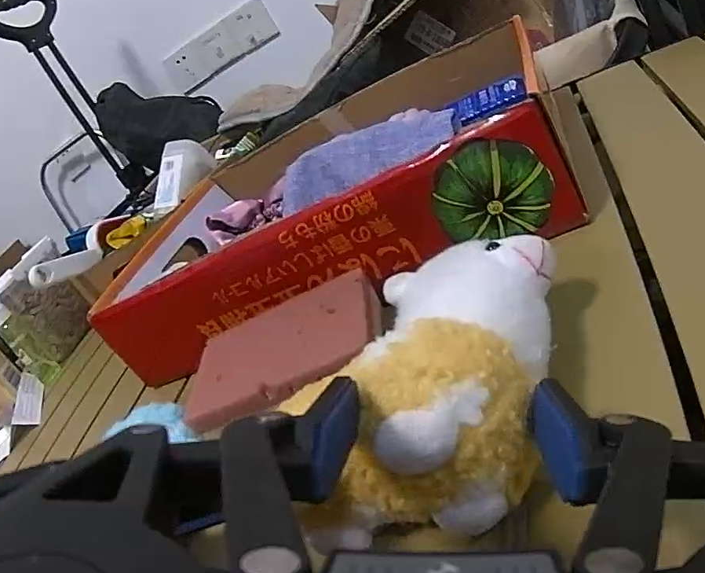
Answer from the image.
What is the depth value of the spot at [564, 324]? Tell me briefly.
From the viewpoint of this photo, the spot at [564, 324] is 22.2 cm away.

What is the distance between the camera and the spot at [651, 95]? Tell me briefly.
The spot at [651, 95] appears at a camera distance of 33.8 cm.

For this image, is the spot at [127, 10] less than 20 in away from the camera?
No.

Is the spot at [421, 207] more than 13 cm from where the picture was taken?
Yes.

